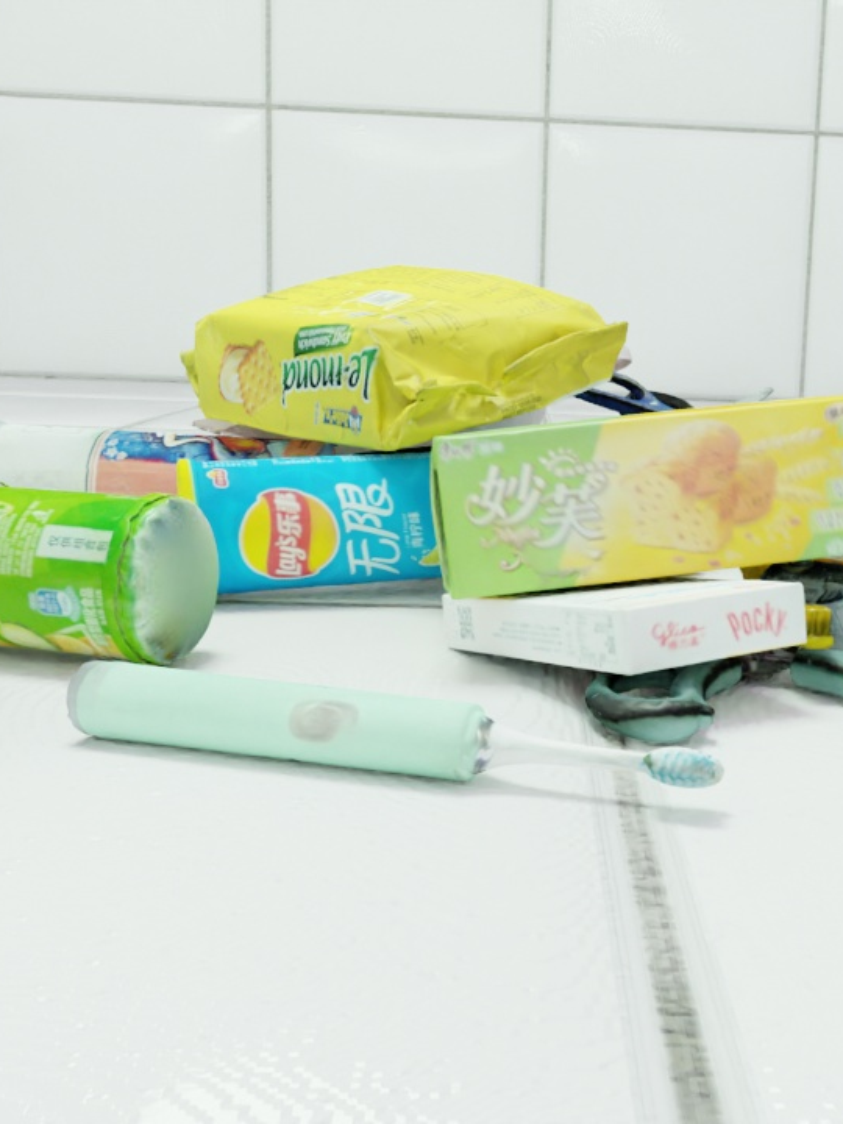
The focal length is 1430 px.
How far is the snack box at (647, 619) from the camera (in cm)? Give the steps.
Opposite edges: (445, 640), (807, 617)
True size parallel to the image plane ≈ 15.1 cm
Size in pixels = √((807 − 445)² + (640 − 617)²) = 363 px
Depth = focal length × true size / size in pixels = 1430 × 15.1 / 363 = 59.5 cm
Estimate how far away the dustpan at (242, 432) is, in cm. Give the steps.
Opposite edges: (199, 429), (634, 359)
True size parallel to the image plane ≈ 31.2 cm
Size in pixels = √((634 − 199)² + (429 − 359)²) = 441 px
Depth = focal length × true size / size in pixels = 1430 × 31.2 / 441 = 101.2 cm
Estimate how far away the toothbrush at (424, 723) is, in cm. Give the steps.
Opposite edges: (68, 694), (722, 772)
True size parallel to the image plane ≈ 21.4 cm
Size in pixels = √((722 − 68)² + (772 − 694)²) = 659 px
Depth = focal length × true size / size in pixels = 1430 × 21.4 / 659 = 46.4 cm
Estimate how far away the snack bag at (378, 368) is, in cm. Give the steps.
Opposite edges: (199, 408), (624, 323)
True size parallel to the image plane ≈ 24.9 cm
Size in pixels = √((624 − 199)² + (408 − 323)²) = 433 px
Depth = focal length × true size / size in pixels = 1430 × 24.9 / 433 = 82.2 cm
